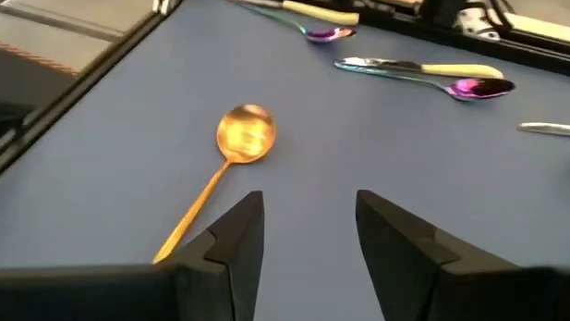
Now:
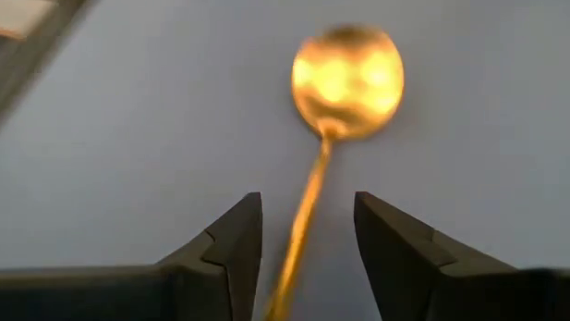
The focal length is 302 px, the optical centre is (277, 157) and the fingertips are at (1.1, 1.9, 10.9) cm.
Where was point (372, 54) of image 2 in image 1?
[256, 122]
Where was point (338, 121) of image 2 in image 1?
[237, 154]
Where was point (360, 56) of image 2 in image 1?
[250, 122]
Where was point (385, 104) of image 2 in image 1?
[263, 147]
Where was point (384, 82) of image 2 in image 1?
[264, 135]
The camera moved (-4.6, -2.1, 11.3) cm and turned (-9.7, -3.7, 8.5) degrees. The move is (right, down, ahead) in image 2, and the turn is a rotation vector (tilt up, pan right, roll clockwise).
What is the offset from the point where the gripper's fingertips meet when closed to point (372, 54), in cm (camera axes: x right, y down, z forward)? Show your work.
Same point in image 1: (256, 122)
Lens distortion: small
Without the rotation = (256, 122) rotated by (9.7, 3.7, -8.5) degrees = (266, 71)
Parallax in x = 266 − 372 = -106 px
Pixels from centre = 266 − 277 = -11 px
Depth = (focal length × move right − pixels from centre × move ahead) ÷ parallax = (302 × (-4.6) − (-11) × 11.3) ÷ (-106) = (-1389.2 − (-124.3)) ÷ (-106) = -1264.9 ÷ (-106) = 11.9 cm
Right of the camera = (x − centre x) × depth ÷ focal length = (372 − 277) × 11.9 ÷ 302 = 3.7 cm
Down from the camera = (y − centre y) × depth ÷ focal length = (54 − 157) × 11.9 ÷ 302 = -4.1 cm
Offset = (right, down, depth) − fingertips = (3.7, -4.1, 11.9) − (1.1, 1.9, 10.9) = (2.6, -6.0, 1.0) cm
Between the fingers? no
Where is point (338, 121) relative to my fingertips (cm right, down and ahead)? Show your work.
Same point in image 1: (237, 154)
Lens distortion: small
Without the rotation = (237, 154) rotated by (9.7, 3.7, -8.5) degrees = (252, 107)
Parallax in x = 252 − 338 = -86 px
Pixels from centre = 252 − 277 = -25 px
Depth = (focal length × move right − pixels from centre × move ahead) ÷ parallax = (302 × (-4.6) − (-25) × 11.3) ÷ (-86) = (-1389.2 − (-282.5)) ÷ (-86) = -1106.7 ÷ (-86) = 12.9 cm
Right of the camera = (x − centre x) × depth ÷ focal length = (338 − 277) × 12.9 ÷ 302 = 2.6 cm
Down from the camera = (y − centre y) × depth ÷ focal length = (121 − 157) × 12.9 ÷ 302 = -1.5 cm
Offset = (right, down, depth) − fingertips = (2.6, -1.5, 12.9) − (1.1, 1.9, 10.9) = (1.5, -3.4, 2.0) cm
Between the fingers? no
